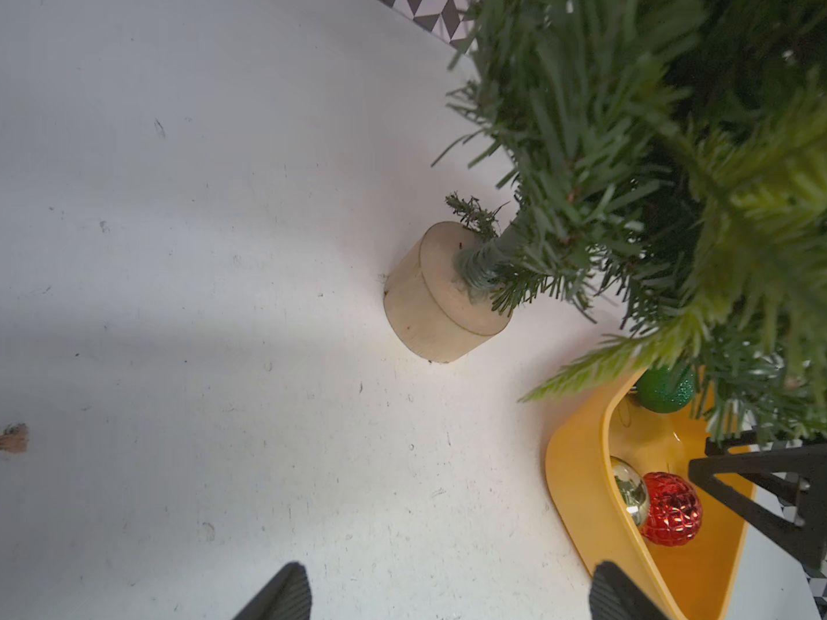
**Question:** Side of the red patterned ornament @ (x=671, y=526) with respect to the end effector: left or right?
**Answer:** It's right for the red patterned ornament @ (x=671, y=526).

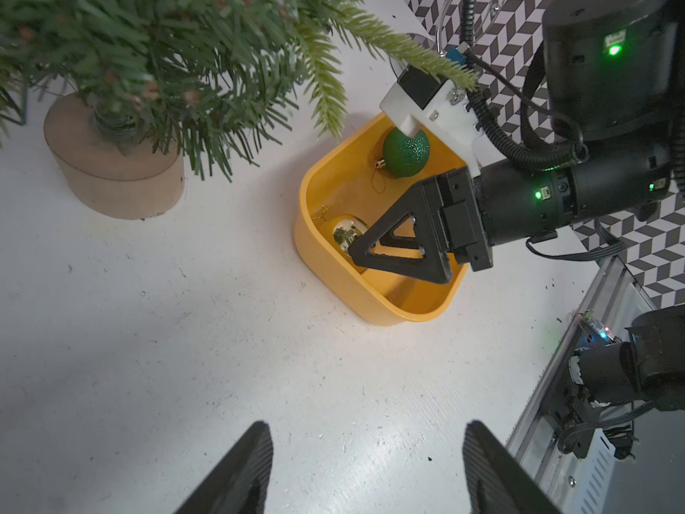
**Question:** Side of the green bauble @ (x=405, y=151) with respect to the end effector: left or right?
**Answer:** It's right for the green bauble @ (x=405, y=151).

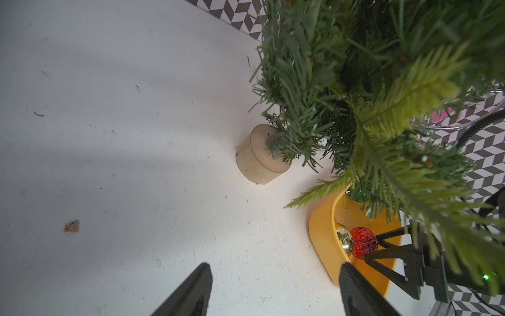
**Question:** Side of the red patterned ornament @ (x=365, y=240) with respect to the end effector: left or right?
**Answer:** It's right for the red patterned ornament @ (x=365, y=240).

